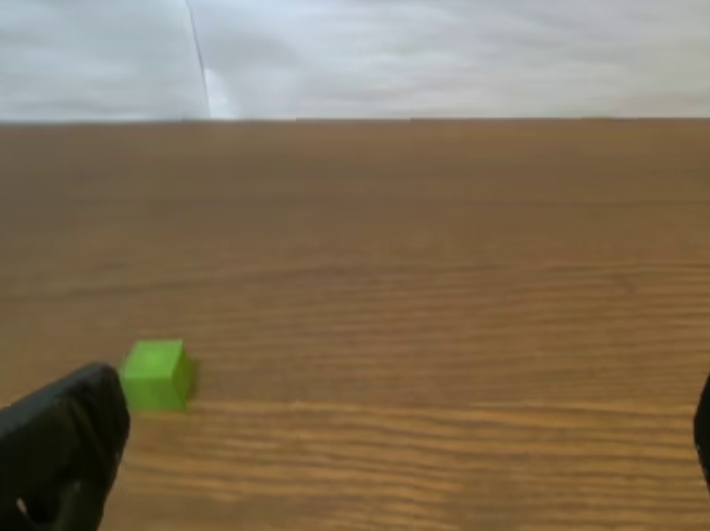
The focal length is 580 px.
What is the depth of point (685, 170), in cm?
52.0
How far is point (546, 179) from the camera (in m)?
0.511
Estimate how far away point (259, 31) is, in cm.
57.9
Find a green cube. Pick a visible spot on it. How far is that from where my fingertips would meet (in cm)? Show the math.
Where the fingertips would meet: at (413, 392), depth ≈ 9.8 cm
Green cube: at (157, 366), depth ≈ 29.9 cm
Ahead = object depth - fingertip depth = 29.9 - 9.8 = 20.1 cm
Right of the fingertips ≈ -13.1 cm
Down from the fingertips ≈ 4.6 cm
Total distance = √(ahead² + right² + down²) = √(20.1² + (-13.1)² + 4.6²) = 24.4 cm
